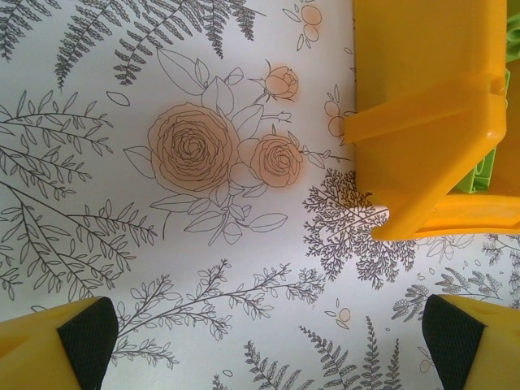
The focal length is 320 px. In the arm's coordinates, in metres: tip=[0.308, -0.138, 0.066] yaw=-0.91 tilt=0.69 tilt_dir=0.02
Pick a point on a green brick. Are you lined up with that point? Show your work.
Green brick: pixel (487, 171)
Where the gripper would land, going straight down: (215, 282)
Gap right in the image ≈ 0.140 m
Gap up in the image ≈ 0.052 m
Image right, in the arm's axes = (cos(yaw), sin(yaw)) = (cos(-0.91), sin(-0.91)) = (0.614, -0.790)
Image up, in the arm's axes = (-sin(yaw), cos(yaw)) = (0.790, 0.614)
Move = gap right * image right + gap up * image up = 0.140 * (0.614, -0.790) + 0.052 * (0.790, 0.614) = (0.127, -0.079) m
Goal = tip + move = (0.308, -0.138) + (0.127, -0.079) = (0.435, -0.217) m
Length of the move = sqrt(0.127^2 + (-0.079)^2) = 0.150 m
Lined up (within 0.02 m)? 0.150 >= 0.02, so no
